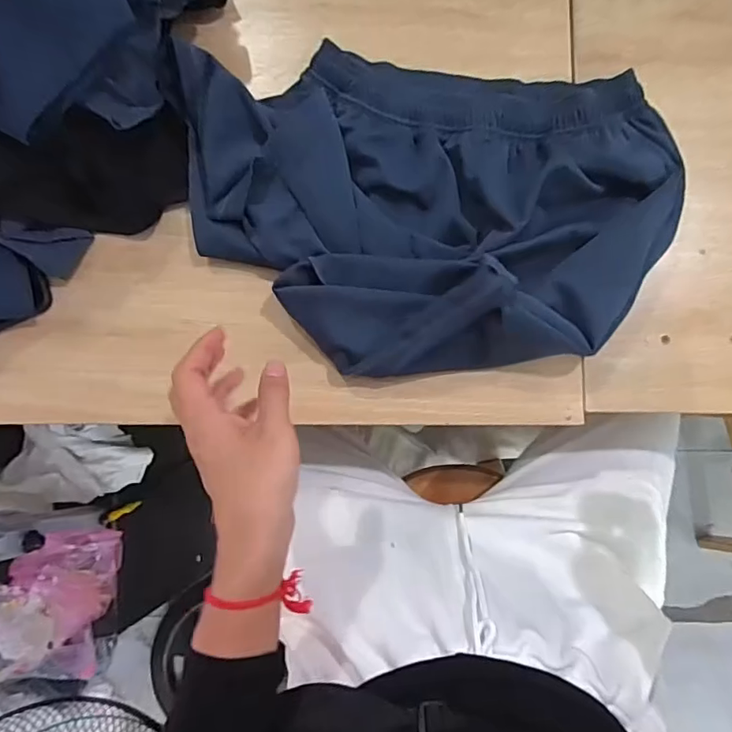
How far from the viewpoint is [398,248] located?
497mm

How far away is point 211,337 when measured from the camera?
1.379ft

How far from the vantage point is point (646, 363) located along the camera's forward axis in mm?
488

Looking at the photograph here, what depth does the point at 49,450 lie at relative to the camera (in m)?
0.880

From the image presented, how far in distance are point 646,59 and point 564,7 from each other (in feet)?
0.338

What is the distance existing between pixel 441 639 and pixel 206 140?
1.616 feet

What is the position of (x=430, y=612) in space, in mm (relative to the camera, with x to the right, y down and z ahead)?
(55, 207, 427)

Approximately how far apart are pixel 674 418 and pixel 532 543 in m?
0.258

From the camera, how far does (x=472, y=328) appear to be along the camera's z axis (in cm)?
44.7

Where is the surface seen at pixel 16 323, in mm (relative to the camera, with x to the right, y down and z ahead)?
(-342, -41, 538)

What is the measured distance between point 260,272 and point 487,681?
1.362 feet

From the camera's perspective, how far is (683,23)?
509 millimetres

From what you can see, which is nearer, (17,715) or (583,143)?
(583,143)

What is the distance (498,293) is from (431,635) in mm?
285

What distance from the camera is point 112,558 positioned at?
0.803 m

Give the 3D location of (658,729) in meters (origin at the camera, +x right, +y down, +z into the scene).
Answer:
(0.242, 0.301, 0.406)

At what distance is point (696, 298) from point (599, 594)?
301 mm

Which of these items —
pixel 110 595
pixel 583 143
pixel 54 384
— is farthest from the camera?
pixel 110 595

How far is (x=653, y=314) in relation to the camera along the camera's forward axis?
0.486 meters

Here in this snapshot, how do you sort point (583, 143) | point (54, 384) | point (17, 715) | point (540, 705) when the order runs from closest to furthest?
point (540, 705) → point (583, 143) → point (54, 384) → point (17, 715)

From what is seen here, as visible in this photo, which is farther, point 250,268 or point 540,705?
point 250,268

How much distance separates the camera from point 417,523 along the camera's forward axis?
20.80 inches
